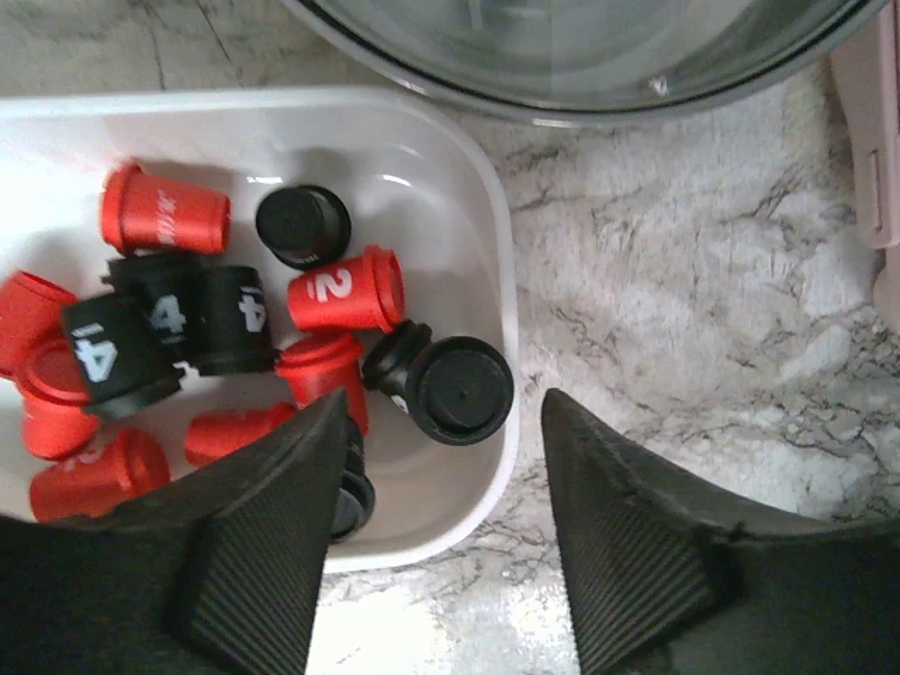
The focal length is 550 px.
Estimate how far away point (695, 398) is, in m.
0.266
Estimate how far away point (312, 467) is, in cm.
11.6
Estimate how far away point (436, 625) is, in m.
0.265
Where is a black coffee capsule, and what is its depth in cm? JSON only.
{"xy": [127, 371], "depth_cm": 19.0}
